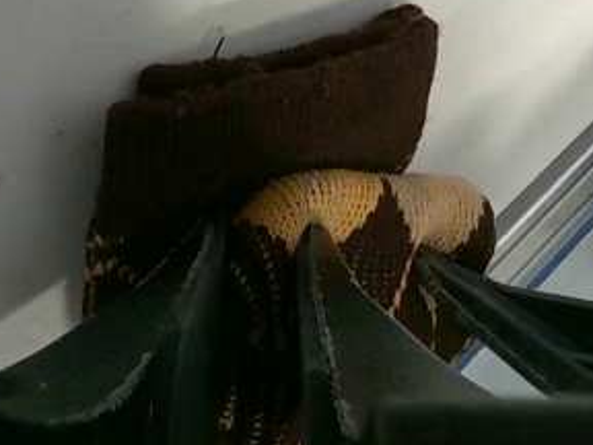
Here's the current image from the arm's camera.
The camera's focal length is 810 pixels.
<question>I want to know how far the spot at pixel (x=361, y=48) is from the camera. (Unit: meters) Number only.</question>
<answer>0.15</answer>
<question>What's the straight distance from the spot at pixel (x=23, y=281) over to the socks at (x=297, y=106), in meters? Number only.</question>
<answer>0.06</answer>
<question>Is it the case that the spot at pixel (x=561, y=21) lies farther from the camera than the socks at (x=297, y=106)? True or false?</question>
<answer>true</answer>
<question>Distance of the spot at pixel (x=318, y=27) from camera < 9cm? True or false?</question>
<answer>false</answer>
